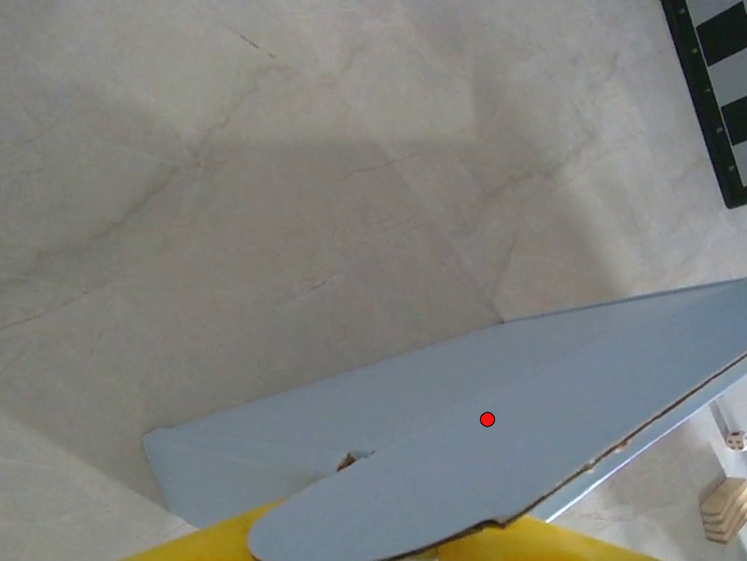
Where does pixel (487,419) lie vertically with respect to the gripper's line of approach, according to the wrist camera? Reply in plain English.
0.008 m up relative to the gripper axis.
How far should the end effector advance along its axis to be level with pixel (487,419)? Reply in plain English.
Something like 0.019 m.
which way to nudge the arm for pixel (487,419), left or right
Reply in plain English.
Hmm, right.
